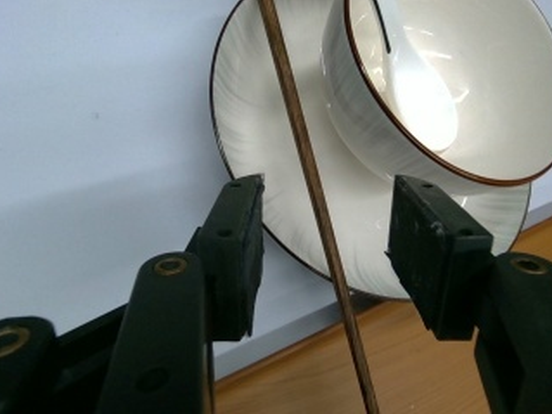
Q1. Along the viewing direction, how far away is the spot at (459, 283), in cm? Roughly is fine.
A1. Its depth is about 8 centimetres.

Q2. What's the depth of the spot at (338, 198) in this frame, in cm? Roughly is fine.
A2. The spot at (338, 198) sits about 18 centimetres away.

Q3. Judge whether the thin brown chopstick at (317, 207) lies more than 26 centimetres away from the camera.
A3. No

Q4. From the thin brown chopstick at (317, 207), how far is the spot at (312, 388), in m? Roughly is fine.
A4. My estimate is 0.08 metres.

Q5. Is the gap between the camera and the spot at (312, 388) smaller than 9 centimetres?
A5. No

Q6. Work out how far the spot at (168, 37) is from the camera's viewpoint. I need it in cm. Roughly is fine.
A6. About 19 centimetres.

